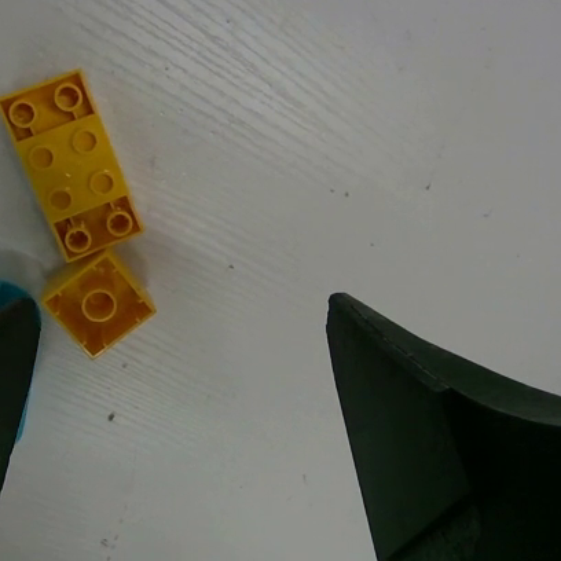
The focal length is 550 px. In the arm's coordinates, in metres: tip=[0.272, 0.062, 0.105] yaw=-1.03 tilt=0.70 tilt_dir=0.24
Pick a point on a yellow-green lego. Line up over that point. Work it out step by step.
Yellow-green lego: pixel (58, 136)
Spot straight below the gripper: (142, 246)
Gap right in the picture ≈ -0.030 m
Gap up in the picture ≈ 0.045 m
Picture right, in the arm's axes = (cos(yaw), sin(yaw)) = (cos(-1.03), sin(-1.03)) = (0.515, -0.857)
Picture up, in the arm's axes = (-sin(yaw), cos(yaw)) = (0.857, 0.515)
Move = gap right × picture right + gap up × picture up = -0.030 × (0.515, -0.857) + 0.045 × (0.857, 0.515) = (0.023, 0.049) m
New position = tip + move = (0.272, 0.062) + (0.023, 0.049) = (0.295, 0.111) m
Distance to move = √(0.023² + 0.049²) = 0.054 m
Lined up before moving (within 0.02 m)? 0.054 ≥ 0.02, so no
